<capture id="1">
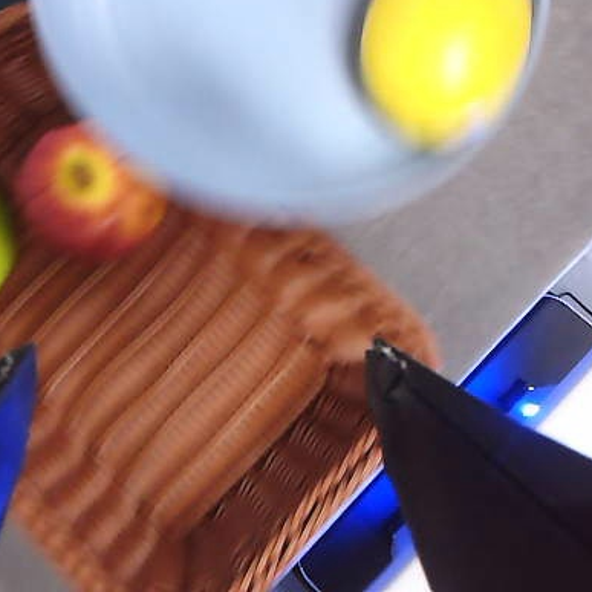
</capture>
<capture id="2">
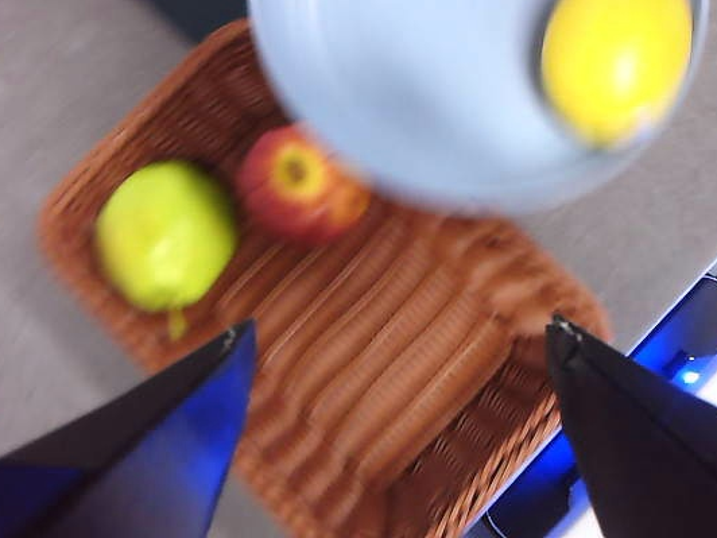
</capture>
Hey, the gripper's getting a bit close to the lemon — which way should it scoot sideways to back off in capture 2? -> left
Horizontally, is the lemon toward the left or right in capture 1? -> right
